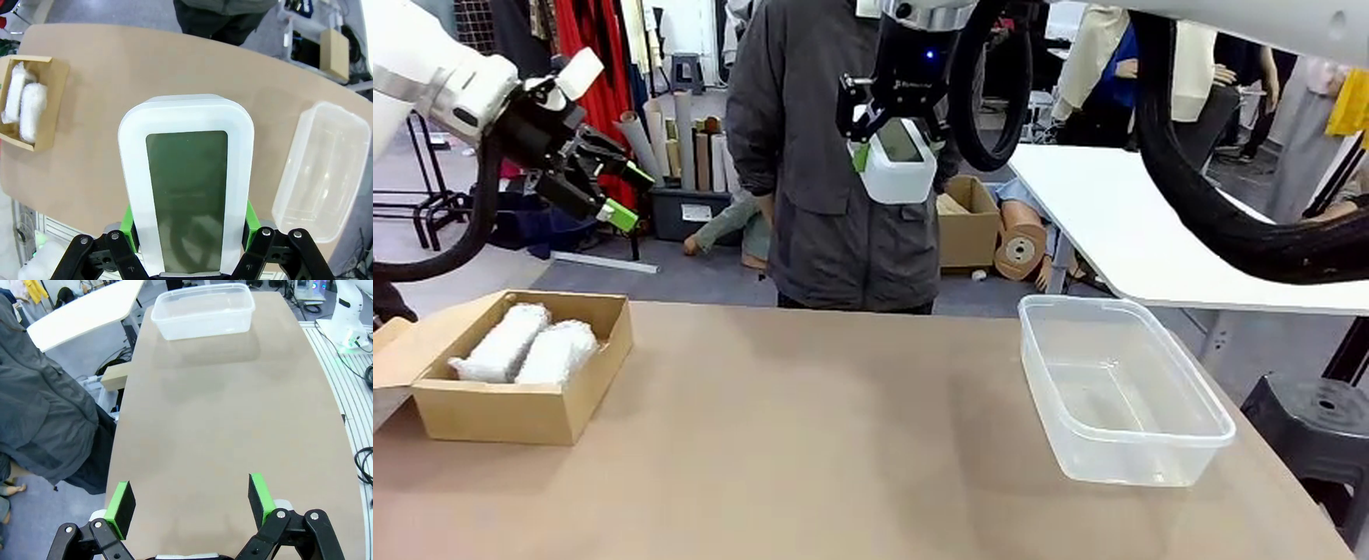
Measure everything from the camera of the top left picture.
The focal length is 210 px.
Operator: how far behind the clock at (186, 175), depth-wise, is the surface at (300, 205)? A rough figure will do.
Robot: 42 centimeters.
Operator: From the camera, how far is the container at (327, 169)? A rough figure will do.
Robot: 51 centimeters.
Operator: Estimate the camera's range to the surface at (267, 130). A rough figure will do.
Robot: 51 centimeters.
